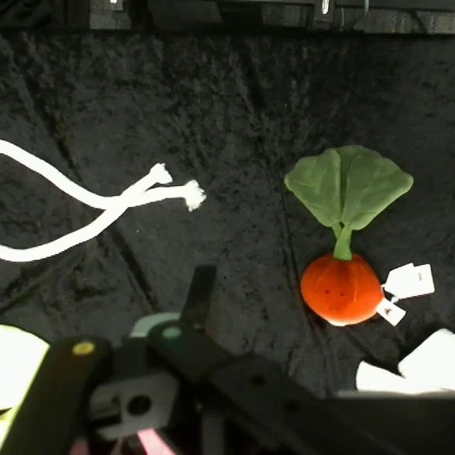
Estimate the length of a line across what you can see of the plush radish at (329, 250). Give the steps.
Actual span ~ 18.0 cm
Edge pixels: (314, 312), (357, 145)
Span in the image = sqrt((357 - 314)**2 + (312 - 145)**2) = 172 px
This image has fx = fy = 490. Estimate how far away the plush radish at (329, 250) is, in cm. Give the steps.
Distance = focal length * actual span / span in the image = 490 * 18.0 / 172 = 51.3 cm
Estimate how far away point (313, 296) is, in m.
0.512
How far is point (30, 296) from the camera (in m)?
0.573
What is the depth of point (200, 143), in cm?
53.8
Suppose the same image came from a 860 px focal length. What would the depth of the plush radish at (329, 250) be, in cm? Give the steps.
Distance = focal length * actual span / span in the image = 860 * 18.0 / 172 = 90.0 cm
